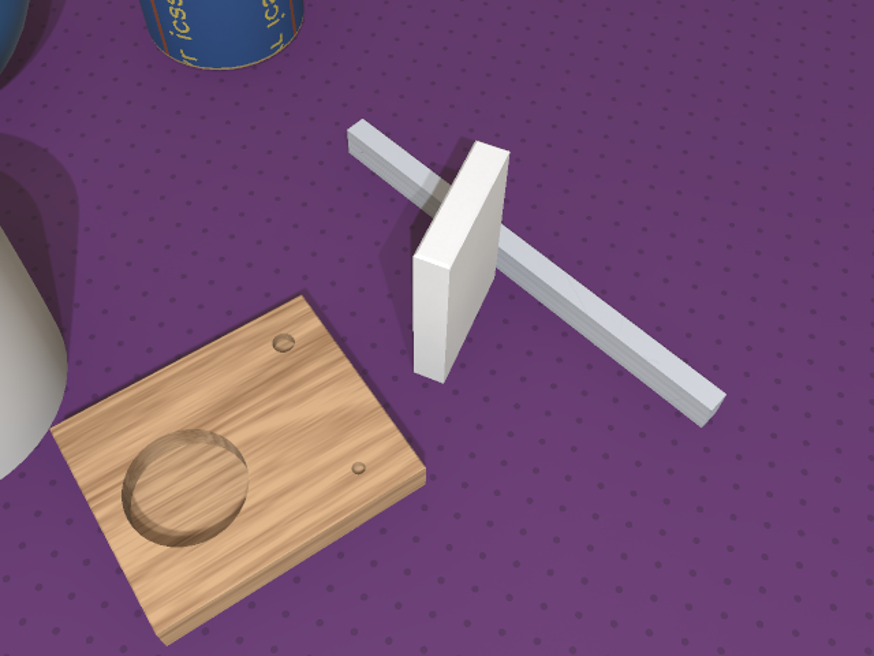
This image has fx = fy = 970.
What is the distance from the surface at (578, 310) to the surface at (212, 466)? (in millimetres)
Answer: 131
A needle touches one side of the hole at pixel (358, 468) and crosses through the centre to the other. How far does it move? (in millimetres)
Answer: 4
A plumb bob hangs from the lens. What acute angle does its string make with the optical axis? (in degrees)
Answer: 31
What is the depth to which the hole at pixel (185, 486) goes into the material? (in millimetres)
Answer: 11
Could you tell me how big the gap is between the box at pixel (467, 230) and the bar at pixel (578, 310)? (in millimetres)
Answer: 4
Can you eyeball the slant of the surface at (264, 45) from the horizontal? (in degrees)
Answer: 90
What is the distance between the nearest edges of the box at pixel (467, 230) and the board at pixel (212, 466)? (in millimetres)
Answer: 19
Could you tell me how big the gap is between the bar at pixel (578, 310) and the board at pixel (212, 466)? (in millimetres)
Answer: 62
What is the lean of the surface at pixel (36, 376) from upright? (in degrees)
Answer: 1
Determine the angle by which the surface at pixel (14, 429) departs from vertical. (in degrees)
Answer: 1
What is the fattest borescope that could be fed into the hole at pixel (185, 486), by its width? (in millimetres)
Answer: 38
